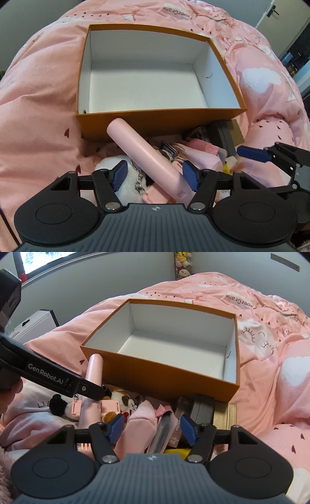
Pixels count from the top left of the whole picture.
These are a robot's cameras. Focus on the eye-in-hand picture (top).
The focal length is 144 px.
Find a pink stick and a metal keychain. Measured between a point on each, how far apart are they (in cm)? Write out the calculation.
Pink stick: pixel (143, 153), depth ≈ 15.4 cm
Metal keychain: pixel (138, 180), depth ≈ 15.7 cm
Gap across the image ≈ 3.3 cm
Depth gap = 15.7 − 15.4 = 0.3 cm
Straight-line distance = √(gap across the image² + depth gap²) = √(3.3² + 0.3²) = 3.3 cm
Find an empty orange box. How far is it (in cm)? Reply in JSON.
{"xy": [155, 120], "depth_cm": 20.7}
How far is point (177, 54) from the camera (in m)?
0.36
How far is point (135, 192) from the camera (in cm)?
14.9
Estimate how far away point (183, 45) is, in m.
0.32
